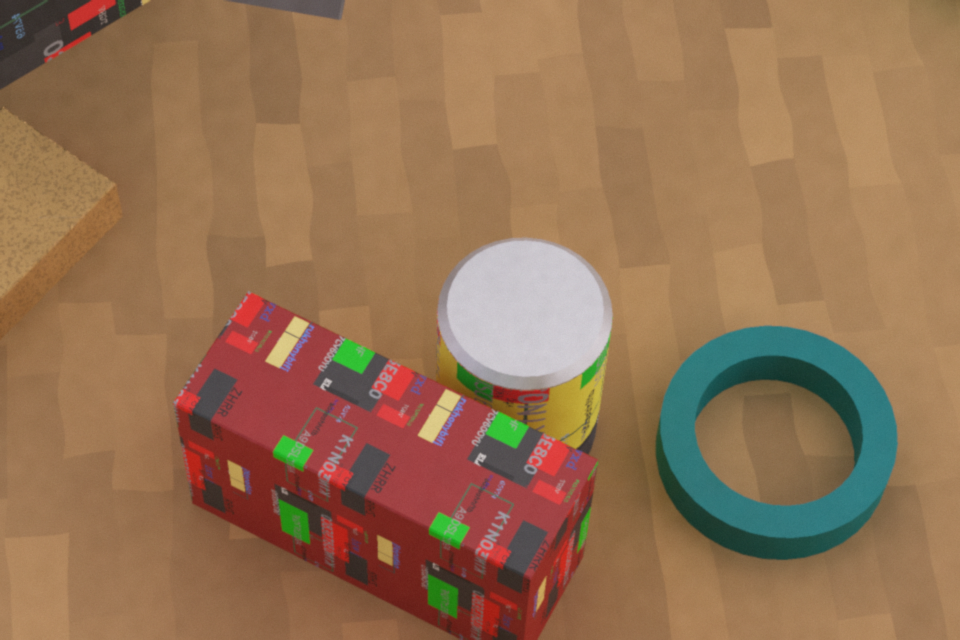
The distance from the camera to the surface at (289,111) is 117.6 cm.
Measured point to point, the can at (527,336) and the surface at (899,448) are 20.8 cm apart.
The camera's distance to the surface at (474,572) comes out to 96.9 cm.
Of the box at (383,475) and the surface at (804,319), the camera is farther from the surface at (804,319).
